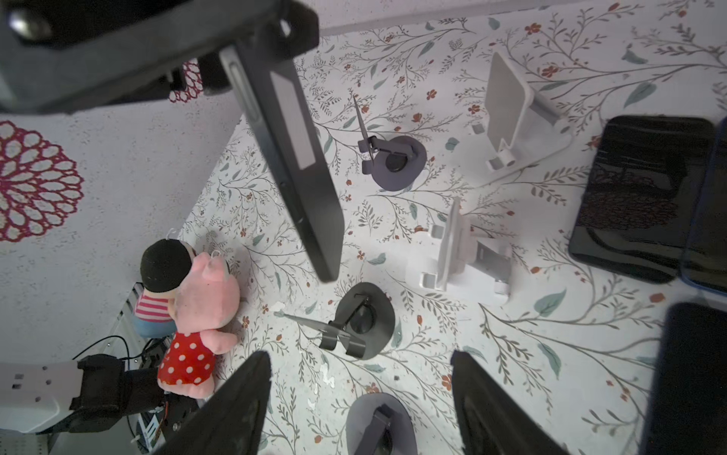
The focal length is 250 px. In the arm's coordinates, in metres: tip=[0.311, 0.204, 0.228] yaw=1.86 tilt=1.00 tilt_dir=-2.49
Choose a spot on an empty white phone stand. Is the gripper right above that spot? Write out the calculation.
Empty white phone stand: at (458, 252)
Going straight down, the gripper lands at: (458, 351)
Offset right in the image ≈ 0.028 m
Offset up in the image ≈ 0.068 m
Image right, in the arm's axes = (cos(yaw), sin(yaw)) = (cos(1.86), sin(1.86)) = (-0.285, 0.958)
Image up, in the arm's axes = (-sin(yaw), cos(yaw)) = (-0.958, -0.285)
Move = offset right × image right + offset up × image up = 0.028 × (-0.285, 0.958) + 0.068 × (-0.958, -0.285) = (-0.073, 0.007) m
Goal = tip + move = (0.311, 0.204) + (-0.073, 0.007) = (0.238, 0.211) m
Length of the move = √((-0.073)² + 0.007²) = 0.073 m
Lined up (within 0.02 m)? 0.073 ≥ 0.02, so no
